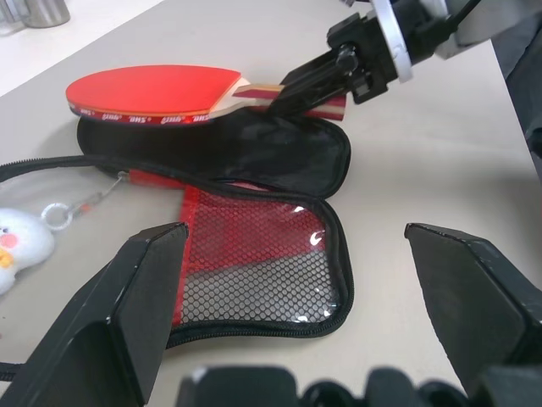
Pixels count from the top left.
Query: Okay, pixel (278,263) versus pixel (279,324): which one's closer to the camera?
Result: pixel (279,324)
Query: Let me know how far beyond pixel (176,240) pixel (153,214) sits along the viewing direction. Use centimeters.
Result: 18.3
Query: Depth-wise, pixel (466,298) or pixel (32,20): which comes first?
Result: pixel (466,298)
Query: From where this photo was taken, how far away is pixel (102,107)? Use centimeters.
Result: 27.9
